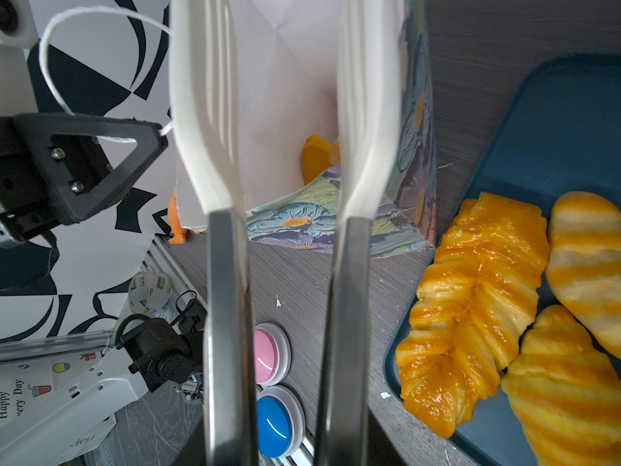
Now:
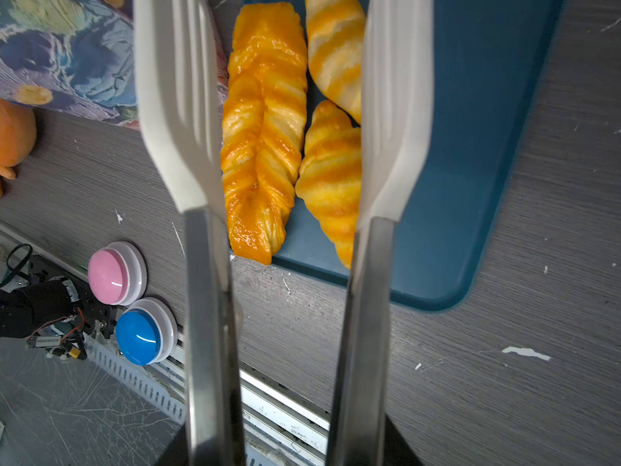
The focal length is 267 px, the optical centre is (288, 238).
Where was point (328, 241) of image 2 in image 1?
[519, 442]
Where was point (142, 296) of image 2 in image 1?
[280, 383]
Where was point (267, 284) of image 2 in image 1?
[422, 443]
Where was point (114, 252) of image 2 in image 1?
[270, 335]
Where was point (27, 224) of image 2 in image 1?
[195, 271]
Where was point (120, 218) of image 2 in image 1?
[278, 303]
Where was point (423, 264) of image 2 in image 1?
out of view
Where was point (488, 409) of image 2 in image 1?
out of view
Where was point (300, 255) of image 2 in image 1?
[477, 438]
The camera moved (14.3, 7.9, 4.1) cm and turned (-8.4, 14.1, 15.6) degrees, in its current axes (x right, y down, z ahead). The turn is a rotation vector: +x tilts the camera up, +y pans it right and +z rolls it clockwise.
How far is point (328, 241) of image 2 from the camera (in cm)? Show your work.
Same point in image 1: (519, 442)
Lens distortion: small, but non-square pixels can throw off triangulation
Estimated depth ~ 28.0 cm
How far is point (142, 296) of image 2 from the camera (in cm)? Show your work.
Same point in image 1: (280, 383)
Lens distortion: small, but non-square pixels can throw off triangulation
Estimated depth ~ 39.0 cm
